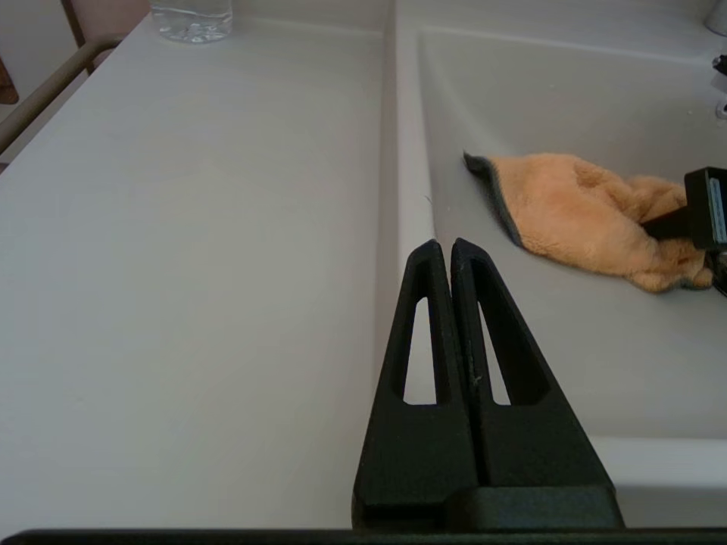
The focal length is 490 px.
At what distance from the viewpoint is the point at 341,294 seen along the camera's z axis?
0.26m

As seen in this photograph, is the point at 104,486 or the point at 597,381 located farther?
the point at 597,381

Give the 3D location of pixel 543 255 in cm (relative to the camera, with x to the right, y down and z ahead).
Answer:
(13.2, -1.2, 34.8)

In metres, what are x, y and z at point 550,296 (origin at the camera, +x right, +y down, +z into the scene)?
(0.129, 0.017, 0.327)

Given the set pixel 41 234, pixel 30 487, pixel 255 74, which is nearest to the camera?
pixel 30 487

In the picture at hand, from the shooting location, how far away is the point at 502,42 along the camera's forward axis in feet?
1.20

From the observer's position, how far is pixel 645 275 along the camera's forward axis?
33.9 cm

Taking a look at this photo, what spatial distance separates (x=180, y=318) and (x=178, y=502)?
0.286ft

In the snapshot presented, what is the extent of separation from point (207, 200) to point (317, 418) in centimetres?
15.7

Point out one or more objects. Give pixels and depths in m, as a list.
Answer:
- counter (145, 265): 0.264 m
- towel (576, 212): 0.332 m

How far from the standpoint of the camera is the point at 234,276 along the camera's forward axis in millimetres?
262

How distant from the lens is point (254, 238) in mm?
282

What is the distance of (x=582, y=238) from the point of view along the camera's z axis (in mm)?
329

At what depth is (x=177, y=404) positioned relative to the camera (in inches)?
8.35

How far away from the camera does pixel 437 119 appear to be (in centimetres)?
38.2

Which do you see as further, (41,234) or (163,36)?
(163,36)

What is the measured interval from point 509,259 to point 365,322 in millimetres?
142

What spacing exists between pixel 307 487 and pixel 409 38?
0.963 ft
